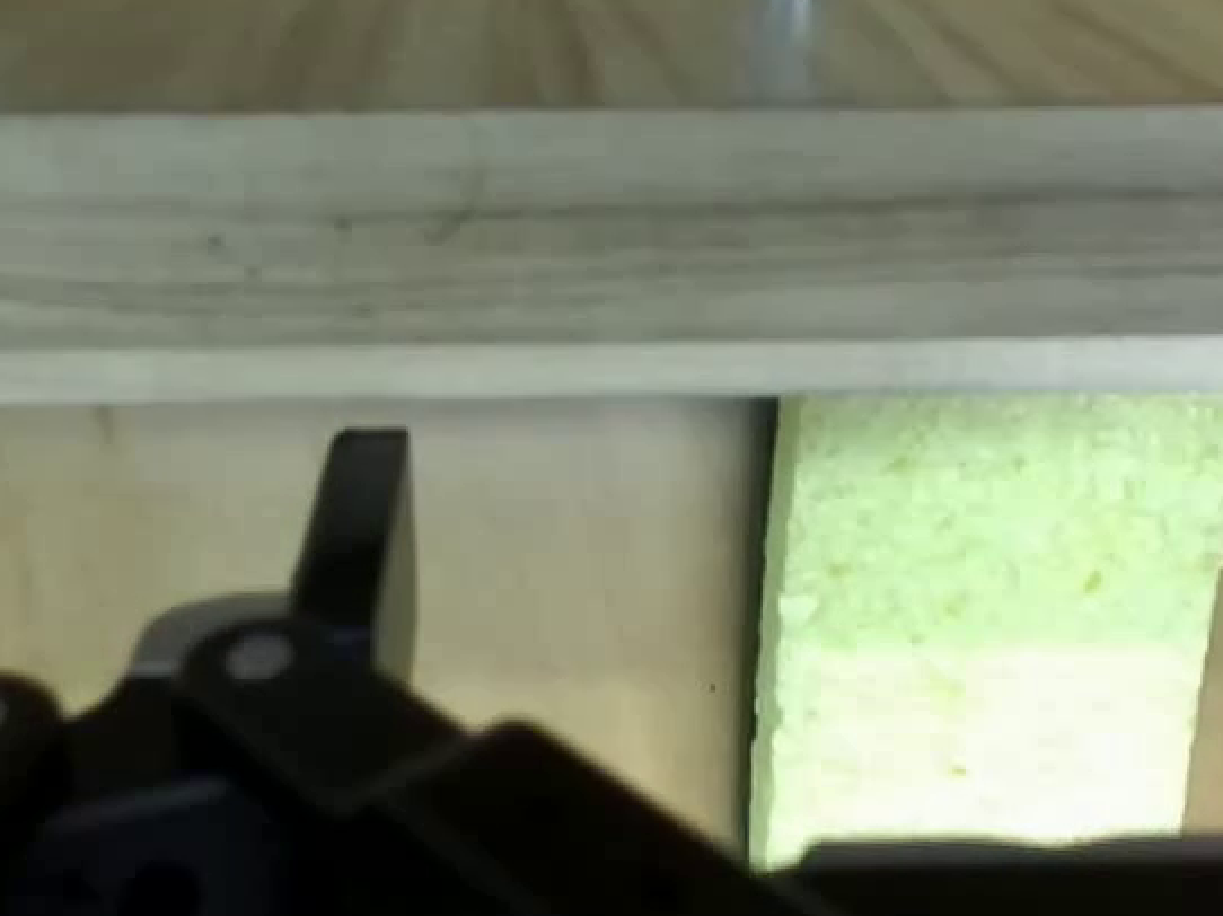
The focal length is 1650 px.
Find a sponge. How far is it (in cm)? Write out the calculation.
Position in the image: (996, 632)
Edge pixels: (761, 628), (1212, 628)
Size in the image = 1212 − 761 = 451 px
Real size ≈ 6.8 cm
Distance = focal length × real size / size in the image = 1650 × 6.8 / 451 = 24.9 cm
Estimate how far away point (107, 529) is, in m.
0.260
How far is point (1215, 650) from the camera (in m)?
0.282
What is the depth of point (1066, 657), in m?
0.251
